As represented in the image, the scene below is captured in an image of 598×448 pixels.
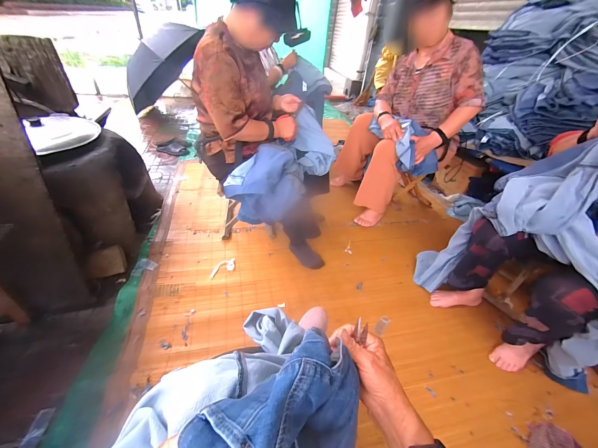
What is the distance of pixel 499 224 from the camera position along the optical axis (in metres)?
0.772

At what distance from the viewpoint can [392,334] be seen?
38.36 inches

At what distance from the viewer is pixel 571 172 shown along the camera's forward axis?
662 millimetres

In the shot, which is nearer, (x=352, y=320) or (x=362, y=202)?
(x=352, y=320)

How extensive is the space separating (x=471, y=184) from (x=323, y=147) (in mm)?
1041

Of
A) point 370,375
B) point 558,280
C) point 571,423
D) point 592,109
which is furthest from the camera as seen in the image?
point 592,109

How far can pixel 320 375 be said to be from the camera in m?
0.235

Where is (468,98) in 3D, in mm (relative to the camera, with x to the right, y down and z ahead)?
(727, -540, 1080)

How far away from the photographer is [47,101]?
1.196m

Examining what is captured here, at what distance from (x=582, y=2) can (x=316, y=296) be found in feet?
5.794

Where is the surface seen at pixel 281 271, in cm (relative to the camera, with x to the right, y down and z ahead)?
(-8.2, 22.0, 116.1)

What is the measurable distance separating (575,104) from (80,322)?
2166 mm

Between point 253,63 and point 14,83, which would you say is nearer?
point 253,63

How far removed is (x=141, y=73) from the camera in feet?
6.378

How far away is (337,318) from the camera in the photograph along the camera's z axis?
993 millimetres

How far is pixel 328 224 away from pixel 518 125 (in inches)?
38.62

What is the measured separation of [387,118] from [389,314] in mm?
922

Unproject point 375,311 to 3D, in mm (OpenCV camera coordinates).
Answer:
(316, 361, 1036)

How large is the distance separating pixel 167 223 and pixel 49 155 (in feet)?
1.697

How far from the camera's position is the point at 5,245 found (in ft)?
2.375

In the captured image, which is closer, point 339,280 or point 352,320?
point 352,320

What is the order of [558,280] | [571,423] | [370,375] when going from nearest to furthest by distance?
[370,375] → [558,280] → [571,423]

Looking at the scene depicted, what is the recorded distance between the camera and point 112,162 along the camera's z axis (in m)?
1.004
